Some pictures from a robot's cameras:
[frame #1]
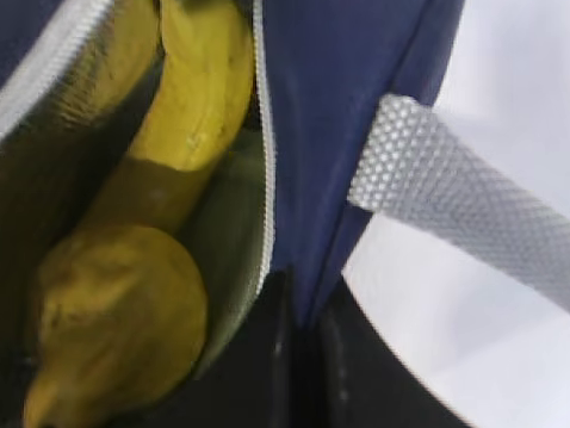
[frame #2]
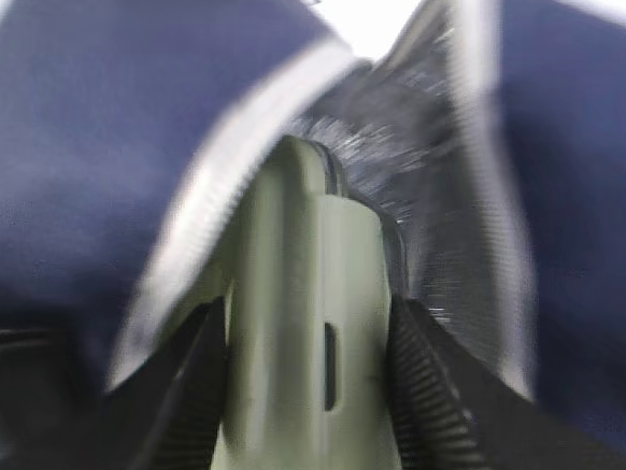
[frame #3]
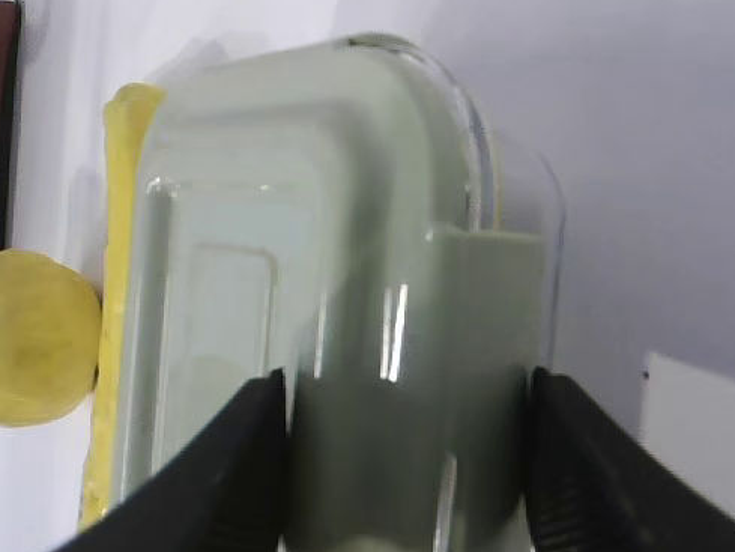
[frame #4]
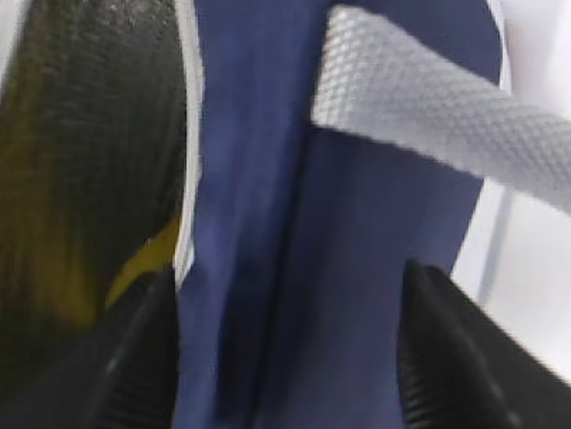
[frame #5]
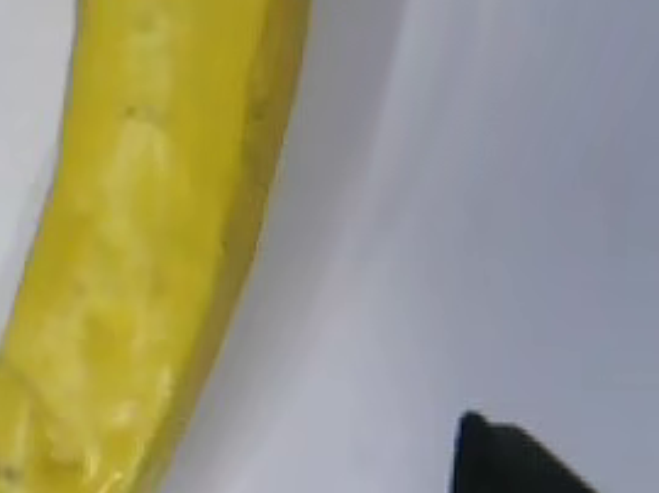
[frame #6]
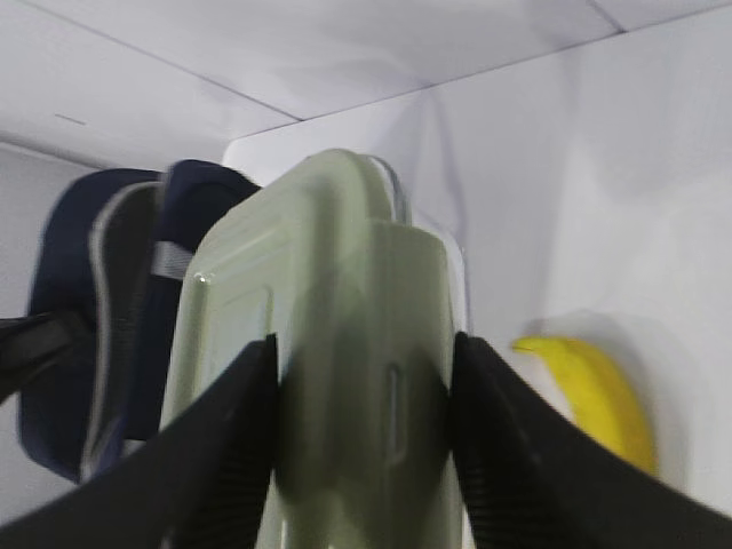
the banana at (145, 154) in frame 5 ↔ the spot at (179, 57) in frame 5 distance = 15 millimetres.
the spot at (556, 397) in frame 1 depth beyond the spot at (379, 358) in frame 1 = 227 millimetres.
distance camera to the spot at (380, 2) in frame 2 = 416 millimetres.
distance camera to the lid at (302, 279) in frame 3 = 116 millimetres.
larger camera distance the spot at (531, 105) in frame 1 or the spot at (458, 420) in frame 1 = The spot at (531, 105) in frame 1.
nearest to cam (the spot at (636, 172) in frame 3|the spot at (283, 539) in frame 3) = The spot at (283, 539) in frame 3.
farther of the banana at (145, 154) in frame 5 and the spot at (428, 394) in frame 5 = The spot at (428, 394) in frame 5.
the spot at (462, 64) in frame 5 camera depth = 199 millimetres.
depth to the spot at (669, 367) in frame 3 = 134 millimetres.
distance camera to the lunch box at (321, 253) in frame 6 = 113 millimetres.
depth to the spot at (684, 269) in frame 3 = 133 millimetres.
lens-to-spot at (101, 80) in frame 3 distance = 336 millimetres.
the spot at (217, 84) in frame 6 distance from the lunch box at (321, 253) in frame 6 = 538 millimetres.
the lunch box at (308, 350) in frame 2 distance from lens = 100 millimetres.
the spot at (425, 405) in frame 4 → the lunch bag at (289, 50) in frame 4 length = 57 millimetres.
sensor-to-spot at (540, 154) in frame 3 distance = 157 millimetres.
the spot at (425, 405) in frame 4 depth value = 105 millimetres.
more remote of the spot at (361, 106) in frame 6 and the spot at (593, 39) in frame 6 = The spot at (361, 106) in frame 6.
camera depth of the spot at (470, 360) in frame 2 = 91 millimetres.
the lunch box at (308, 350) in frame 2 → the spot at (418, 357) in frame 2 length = 21 millimetres.
